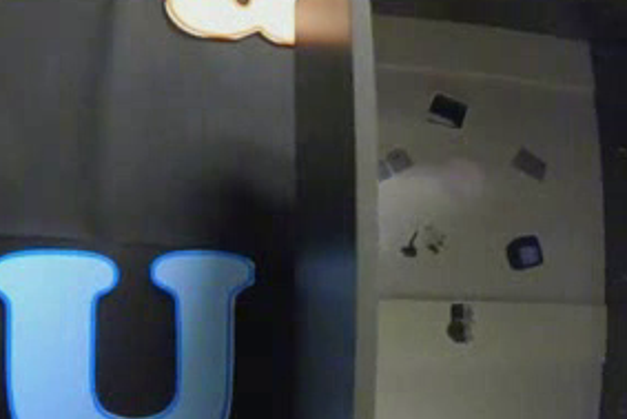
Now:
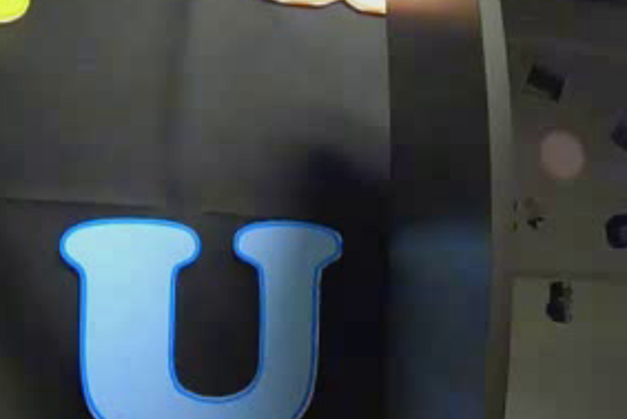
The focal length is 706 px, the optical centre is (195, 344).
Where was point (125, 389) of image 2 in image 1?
[50, 412]
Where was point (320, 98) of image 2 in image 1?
[232, 131]
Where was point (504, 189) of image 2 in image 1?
[369, 216]
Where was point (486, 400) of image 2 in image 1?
[357, 418]
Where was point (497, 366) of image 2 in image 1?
[367, 388]
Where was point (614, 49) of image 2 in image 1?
[531, 77]
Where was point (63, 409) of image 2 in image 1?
out of view
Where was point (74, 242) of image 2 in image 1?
out of view
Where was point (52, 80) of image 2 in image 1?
out of view
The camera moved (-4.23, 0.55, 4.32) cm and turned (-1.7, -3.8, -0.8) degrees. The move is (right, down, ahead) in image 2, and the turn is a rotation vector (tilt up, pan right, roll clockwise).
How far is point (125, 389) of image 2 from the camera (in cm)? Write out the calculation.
In image 1: (50, 412)
Lens distortion: too large to triangulate
Depth ~ 83.5 cm
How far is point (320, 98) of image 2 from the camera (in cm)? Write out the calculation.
In image 1: (232, 131)
Lens distortion: too large to triangulate
Depth ~ 82.4 cm
